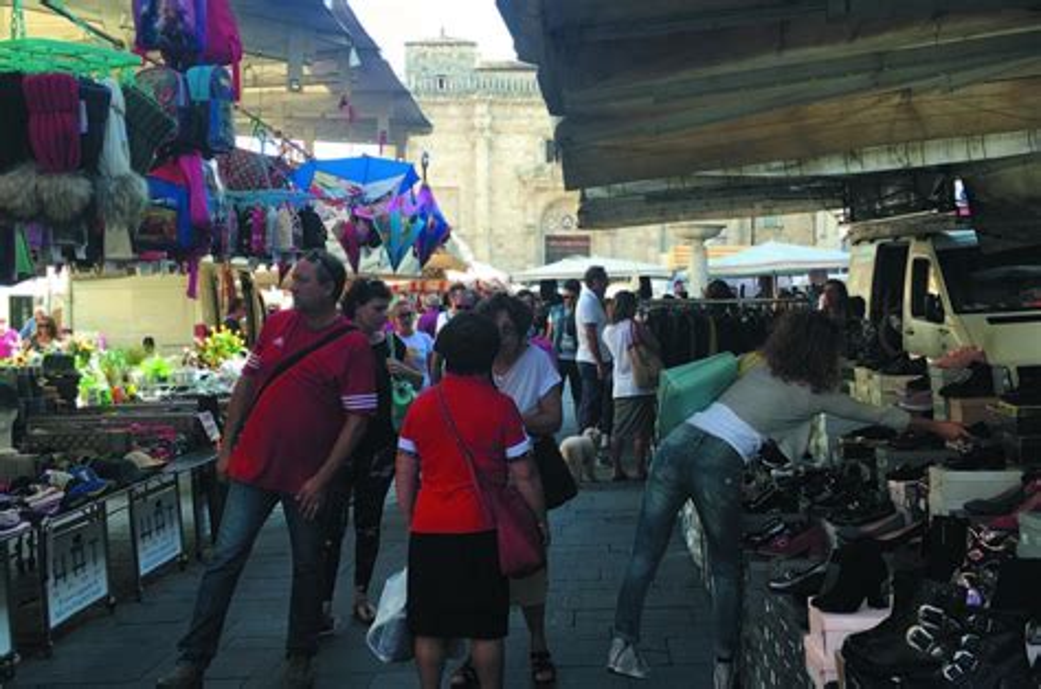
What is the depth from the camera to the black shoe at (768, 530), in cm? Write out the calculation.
Edges: (746, 545), (784, 521)
Physical span across the line of sight ≈ 18.4 cm
Span in the image = √((784 - 746)² + (545 - 521)²) = 45 px
Focal length ≈ 1120 px
Depth = focal length · physical span / span in the image = 1120 · 18.4 / 45 = 458.0 cm
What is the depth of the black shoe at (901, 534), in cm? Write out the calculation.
Edges: (877, 540), (927, 527)
Physical span across the line of sight ≈ 17.7 cm
Span in the image = √((927 - 877)² + (540 - 527)²) = 52 px
Depth = focal length · physical span / span in the image = 1120 · 17.7 / 52 = 381.2 cm
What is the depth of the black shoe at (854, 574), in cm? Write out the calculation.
Edges: (811, 601), (887, 601)
Physical span across the line of sight ≈ 22.4 cm
Span in the image = 887 - 811 = 76 px
Depth = focal length · physical span / span in the image = 1120 · 22.4 / 76 = 330.1 cm
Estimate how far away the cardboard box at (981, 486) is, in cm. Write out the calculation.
Edges: (928, 481), (1021, 481)
Physical span across the line of sight ≈ 34.4 cm
Span in the image = 1021 - 928 = 93 px
Depth = focal length · physical span / span in the image = 1120 · 34.4 / 93 = 414.3 cm
